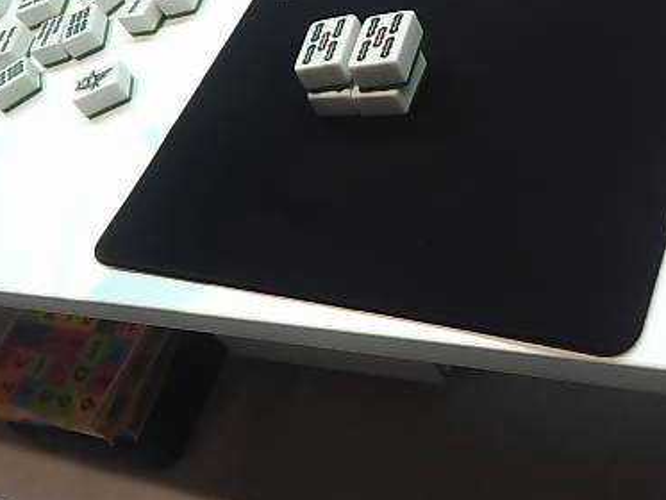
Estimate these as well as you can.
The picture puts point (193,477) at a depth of 56.1 inches.
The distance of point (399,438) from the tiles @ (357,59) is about 36.4 inches.
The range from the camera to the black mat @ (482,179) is 17.6 inches.
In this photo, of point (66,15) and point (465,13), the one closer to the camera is point (465,13).
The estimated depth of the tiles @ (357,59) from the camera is 19.0 inches.
